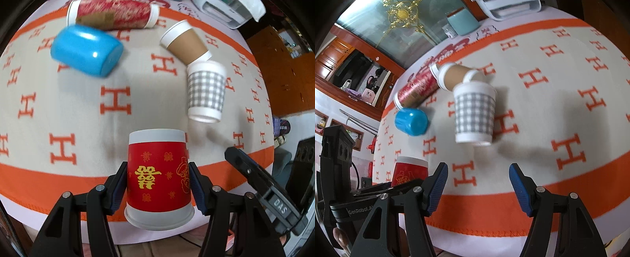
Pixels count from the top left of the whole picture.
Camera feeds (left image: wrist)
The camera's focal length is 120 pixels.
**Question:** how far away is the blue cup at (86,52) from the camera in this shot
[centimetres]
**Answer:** 10.9

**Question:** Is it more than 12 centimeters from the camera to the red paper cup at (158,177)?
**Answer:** No.

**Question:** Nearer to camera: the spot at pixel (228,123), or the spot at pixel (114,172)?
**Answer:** spot at pixel (114,172)

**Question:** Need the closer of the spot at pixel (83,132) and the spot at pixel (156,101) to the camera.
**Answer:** spot at pixel (83,132)

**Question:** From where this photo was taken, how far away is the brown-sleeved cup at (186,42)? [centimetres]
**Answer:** 15.9

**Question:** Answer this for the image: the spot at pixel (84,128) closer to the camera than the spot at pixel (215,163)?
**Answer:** Yes.

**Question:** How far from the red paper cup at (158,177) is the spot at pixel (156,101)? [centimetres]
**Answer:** 13.5

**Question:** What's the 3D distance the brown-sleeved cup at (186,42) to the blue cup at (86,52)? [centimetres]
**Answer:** 15.7

